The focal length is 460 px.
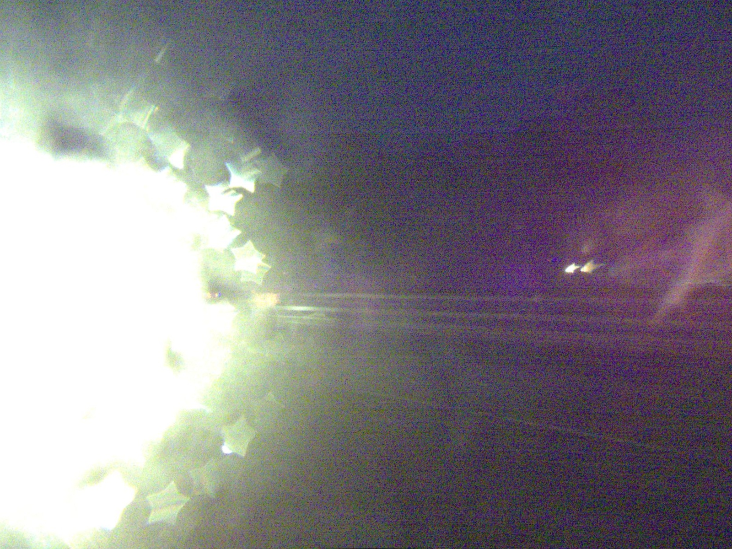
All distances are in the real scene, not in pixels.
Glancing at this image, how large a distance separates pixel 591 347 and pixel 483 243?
29.2 metres

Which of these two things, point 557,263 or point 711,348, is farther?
point 557,263

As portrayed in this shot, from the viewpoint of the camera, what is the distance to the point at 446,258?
127 feet

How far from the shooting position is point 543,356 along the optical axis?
10197 millimetres

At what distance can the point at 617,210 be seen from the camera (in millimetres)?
34728

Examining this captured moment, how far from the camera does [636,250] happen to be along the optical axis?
109 feet

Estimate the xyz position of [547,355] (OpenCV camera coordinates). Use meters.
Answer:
(4.14, 1.79, 10.28)

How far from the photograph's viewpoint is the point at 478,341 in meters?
11.2

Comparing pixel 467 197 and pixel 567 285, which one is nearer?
pixel 567 285

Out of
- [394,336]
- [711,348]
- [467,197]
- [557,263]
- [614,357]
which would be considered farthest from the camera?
[467,197]

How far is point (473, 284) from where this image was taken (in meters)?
35.0

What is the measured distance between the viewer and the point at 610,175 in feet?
113

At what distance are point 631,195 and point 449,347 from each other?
3232 centimetres

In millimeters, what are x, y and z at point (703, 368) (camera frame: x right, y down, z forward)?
(6299, 1694, 8352)

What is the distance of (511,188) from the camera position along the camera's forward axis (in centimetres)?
4418

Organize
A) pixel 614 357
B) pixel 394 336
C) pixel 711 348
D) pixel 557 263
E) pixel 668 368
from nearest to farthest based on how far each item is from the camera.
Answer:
pixel 711 348, pixel 668 368, pixel 614 357, pixel 394 336, pixel 557 263

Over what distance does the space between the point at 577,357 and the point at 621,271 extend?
79.4 feet

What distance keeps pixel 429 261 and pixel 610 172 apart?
16.8 meters

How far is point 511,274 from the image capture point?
34015mm

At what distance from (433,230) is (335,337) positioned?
28166mm

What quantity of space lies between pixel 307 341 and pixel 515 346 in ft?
21.9

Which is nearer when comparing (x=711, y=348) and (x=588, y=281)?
(x=711, y=348)

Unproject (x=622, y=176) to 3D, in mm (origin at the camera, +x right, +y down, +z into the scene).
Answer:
(19979, -7413, 35016)
